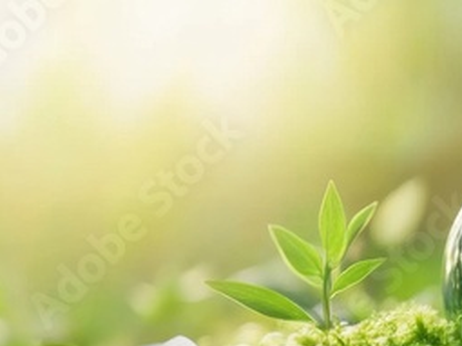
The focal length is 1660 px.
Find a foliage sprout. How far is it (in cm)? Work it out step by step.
Location: (310, 265)
Opposite edges: (252, 310), (375, 205)
Apparent size = sqrt((375 - 252)**2 + (310 - 205)**2) = 162 px
Physical size ~ 4.7 cm
Depth = focal length * physical size / apparent size = 1660 * 4.7 / 162 = 48.2 cm
